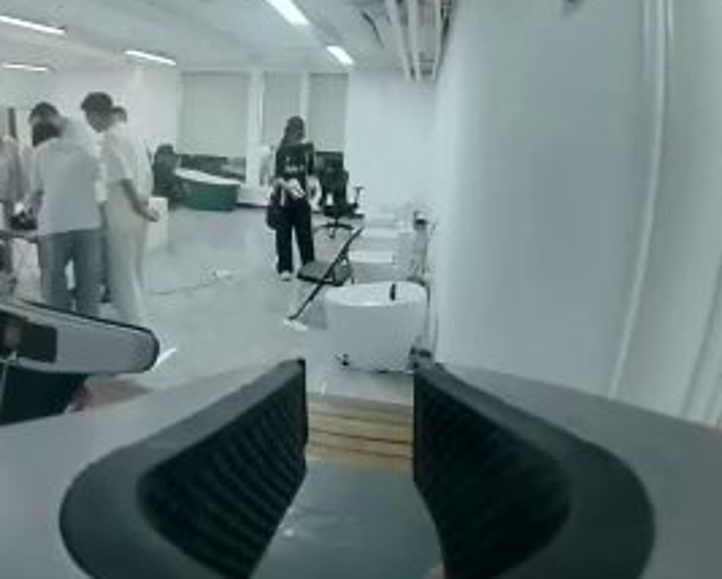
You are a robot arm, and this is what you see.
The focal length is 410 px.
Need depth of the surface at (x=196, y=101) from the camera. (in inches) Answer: The depth is 160in.
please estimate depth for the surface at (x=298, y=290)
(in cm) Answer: Maybe 382cm.
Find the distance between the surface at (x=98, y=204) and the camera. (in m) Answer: 2.30m, roughly.
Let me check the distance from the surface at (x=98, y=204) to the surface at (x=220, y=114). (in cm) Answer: Just about 234cm.
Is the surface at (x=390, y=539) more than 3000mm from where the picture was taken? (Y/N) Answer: N
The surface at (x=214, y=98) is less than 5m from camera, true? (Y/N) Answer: Y
